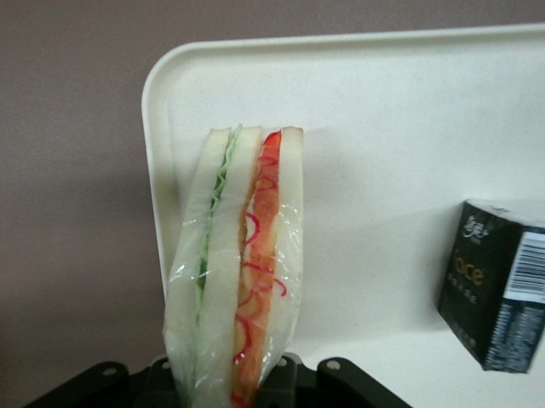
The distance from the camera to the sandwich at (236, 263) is 11 centimetres.
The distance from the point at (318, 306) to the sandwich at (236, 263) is 12 centimetres.
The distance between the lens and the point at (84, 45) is 19 centimetres.
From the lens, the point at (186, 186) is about 20 centimetres away.
